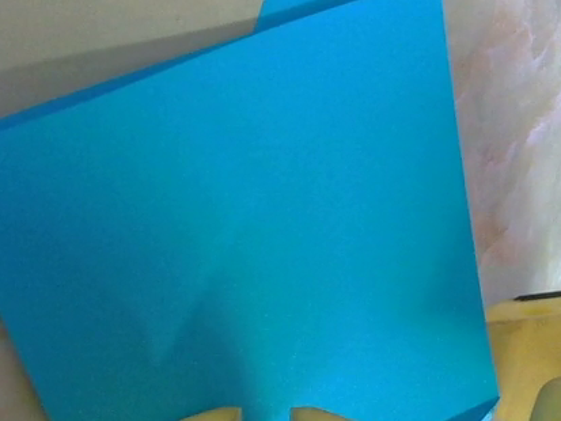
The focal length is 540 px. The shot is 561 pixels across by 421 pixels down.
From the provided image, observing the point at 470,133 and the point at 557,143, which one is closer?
the point at 470,133

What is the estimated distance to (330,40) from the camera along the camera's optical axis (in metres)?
0.09

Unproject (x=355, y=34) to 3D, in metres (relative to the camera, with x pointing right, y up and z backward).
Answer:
(0.013, 0.030, -0.093)

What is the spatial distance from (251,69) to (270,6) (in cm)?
1.2

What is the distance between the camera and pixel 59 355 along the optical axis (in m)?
0.07

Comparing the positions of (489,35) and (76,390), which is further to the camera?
(489,35)

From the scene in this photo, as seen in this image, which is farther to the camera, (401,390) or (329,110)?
(401,390)

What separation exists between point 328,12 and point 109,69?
0.128 ft

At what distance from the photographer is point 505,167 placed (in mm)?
166

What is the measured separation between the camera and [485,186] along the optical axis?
15.8 cm

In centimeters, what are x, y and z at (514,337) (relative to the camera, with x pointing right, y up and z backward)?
(6.2, -3.4, -14.2)

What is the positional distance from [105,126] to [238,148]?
0.02 meters

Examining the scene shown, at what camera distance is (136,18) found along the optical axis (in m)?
0.07

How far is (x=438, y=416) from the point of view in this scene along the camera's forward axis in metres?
0.13

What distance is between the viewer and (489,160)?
0.514 feet

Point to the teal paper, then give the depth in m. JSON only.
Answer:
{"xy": [232, 249], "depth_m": 0.081}

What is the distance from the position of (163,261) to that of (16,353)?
22 millimetres

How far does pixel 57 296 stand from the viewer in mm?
64
